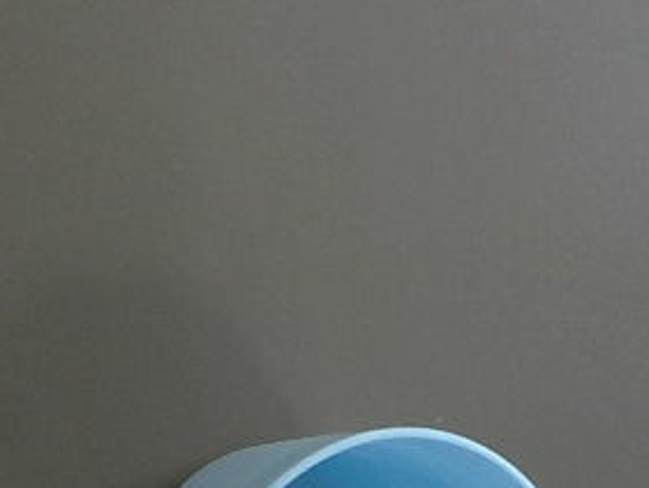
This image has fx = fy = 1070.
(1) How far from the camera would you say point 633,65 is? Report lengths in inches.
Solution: The camera is 12.6 in from point 633,65.
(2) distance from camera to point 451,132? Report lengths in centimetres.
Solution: It's 29.5 cm away.
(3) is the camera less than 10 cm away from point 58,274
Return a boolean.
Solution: False
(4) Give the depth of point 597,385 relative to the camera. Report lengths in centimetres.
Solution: 30.5 cm or so.
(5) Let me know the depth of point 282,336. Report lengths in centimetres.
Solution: About 27.2 cm.
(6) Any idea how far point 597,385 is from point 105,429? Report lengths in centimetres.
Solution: The distance is about 13.7 cm.
